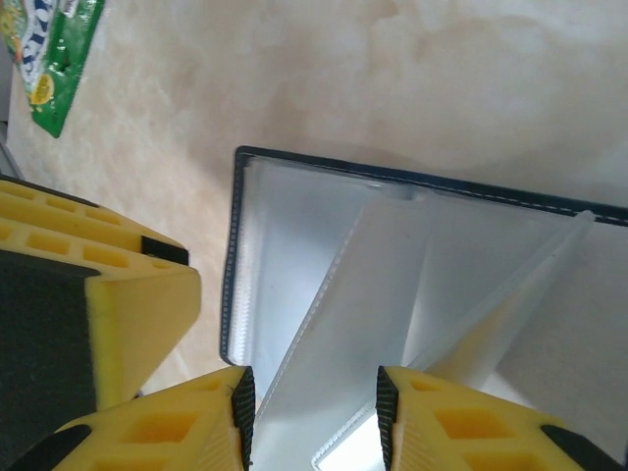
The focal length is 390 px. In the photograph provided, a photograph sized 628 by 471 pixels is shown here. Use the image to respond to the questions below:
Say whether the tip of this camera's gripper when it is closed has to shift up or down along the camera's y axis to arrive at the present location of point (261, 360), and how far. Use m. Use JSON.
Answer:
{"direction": "down", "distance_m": 0.019}

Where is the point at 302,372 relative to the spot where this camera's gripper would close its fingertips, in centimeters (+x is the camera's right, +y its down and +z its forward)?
(-0.5, 1.5, 5.4)

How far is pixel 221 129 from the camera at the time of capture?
182mm

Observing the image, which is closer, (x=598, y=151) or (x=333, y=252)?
(x=598, y=151)

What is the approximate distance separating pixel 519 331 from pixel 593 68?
69mm

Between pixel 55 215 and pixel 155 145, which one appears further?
pixel 155 145

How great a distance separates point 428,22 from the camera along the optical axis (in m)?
0.116

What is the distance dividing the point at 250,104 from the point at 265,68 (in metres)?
0.016

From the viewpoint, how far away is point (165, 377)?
238mm

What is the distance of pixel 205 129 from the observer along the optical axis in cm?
19.0

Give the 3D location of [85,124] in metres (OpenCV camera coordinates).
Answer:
(-0.166, -0.084, 0.278)

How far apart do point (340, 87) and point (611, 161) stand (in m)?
0.086

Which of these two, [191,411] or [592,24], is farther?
[592,24]

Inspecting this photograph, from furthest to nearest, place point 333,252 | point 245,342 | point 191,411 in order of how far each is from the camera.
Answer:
1. point 245,342
2. point 333,252
3. point 191,411

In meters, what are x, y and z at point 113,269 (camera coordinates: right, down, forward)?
(-0.045, 0.007, 0.085)

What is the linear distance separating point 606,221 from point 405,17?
0.083m

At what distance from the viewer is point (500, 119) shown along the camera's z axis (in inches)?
4.17

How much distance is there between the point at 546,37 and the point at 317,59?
7.6 centimetres

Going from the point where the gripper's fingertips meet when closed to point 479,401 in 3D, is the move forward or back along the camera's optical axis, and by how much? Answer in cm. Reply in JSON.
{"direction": "back", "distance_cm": 2.2}

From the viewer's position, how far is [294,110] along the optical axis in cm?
15.2

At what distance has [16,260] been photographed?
7.0 cm

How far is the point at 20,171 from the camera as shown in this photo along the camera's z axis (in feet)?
1.275

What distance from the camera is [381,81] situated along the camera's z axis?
0.419ft

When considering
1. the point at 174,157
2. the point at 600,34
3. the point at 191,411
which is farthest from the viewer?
the point at 174,157

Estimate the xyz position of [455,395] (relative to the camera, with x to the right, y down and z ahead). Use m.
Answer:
(0.027, 0.030, 0.073)

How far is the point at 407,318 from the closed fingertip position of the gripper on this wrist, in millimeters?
44

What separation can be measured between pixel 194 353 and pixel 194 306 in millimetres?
119
